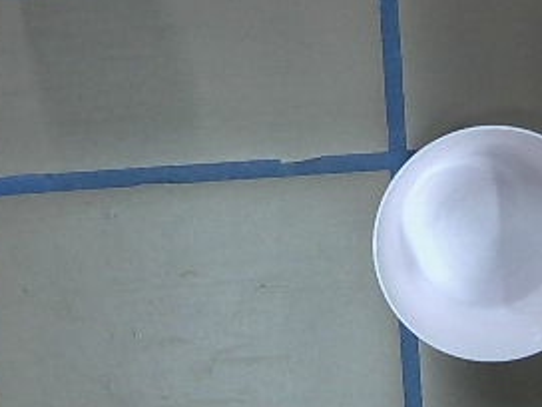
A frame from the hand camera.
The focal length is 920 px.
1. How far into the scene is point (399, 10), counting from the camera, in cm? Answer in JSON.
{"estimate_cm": 48.6}
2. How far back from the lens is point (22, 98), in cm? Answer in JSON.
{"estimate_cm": 52.4}
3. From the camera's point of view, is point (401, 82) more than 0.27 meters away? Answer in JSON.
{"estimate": true}
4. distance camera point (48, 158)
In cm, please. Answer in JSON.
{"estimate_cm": 52.6}
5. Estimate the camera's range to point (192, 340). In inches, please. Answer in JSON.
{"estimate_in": 20.7}
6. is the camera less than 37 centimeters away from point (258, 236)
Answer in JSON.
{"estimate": false}
